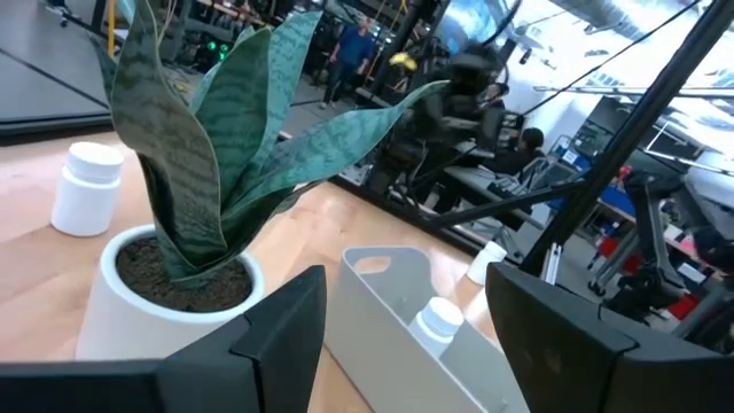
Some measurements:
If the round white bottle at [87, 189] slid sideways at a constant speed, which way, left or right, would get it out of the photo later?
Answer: right
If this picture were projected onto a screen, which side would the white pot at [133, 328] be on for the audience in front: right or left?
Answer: left
